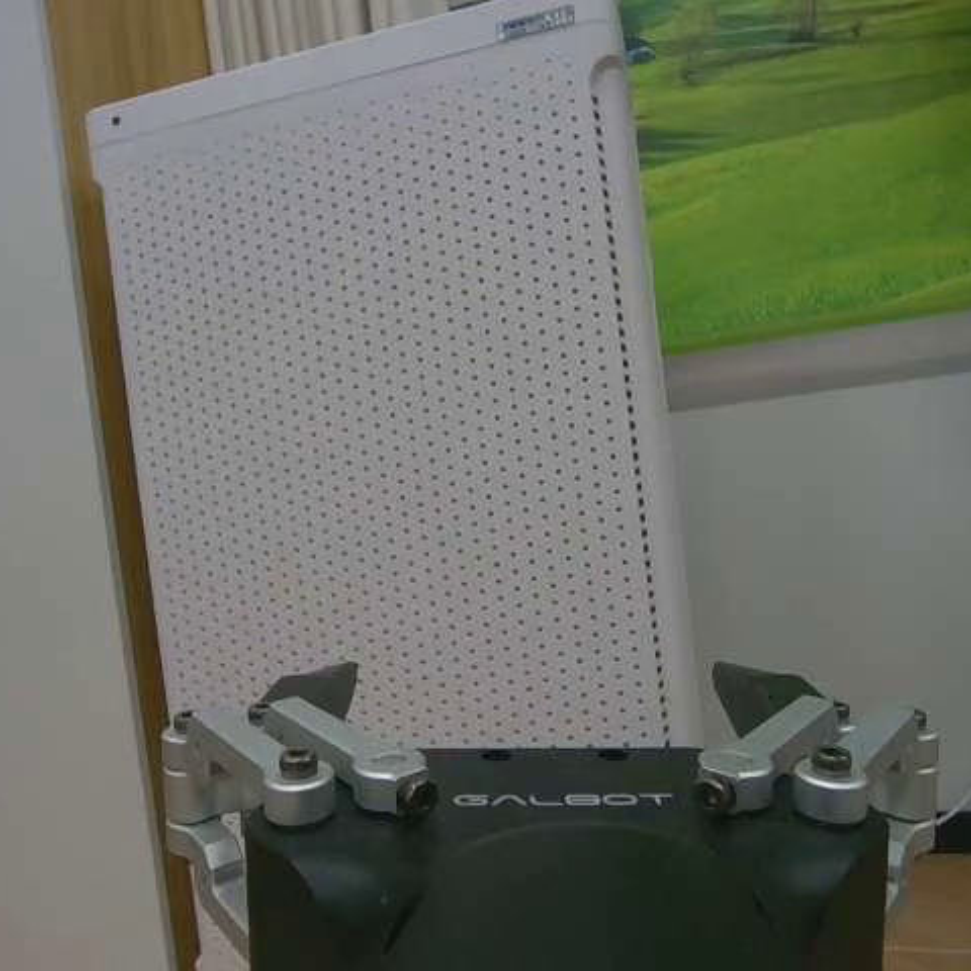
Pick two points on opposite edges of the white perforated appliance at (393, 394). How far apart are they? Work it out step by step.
Real size ≈ 54.6 cm
Edges: (132, 426), (660, 363)
Size in pixels = sqrt((660 - 132)^2 + (426 - 363)^2) = 532 px
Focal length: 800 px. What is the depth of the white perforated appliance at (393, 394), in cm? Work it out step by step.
Depth = focal length * real size / size in pixels = 800 * 54.6 / 532 = 82.1 cm
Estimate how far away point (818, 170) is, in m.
1.13
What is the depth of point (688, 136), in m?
1.17
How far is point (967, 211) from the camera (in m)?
1.09
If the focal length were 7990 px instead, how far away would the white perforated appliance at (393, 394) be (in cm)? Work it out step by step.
Depth = focal length * real size / size in pixels = 7990 * 54.6 / 532 = 820.0 cm
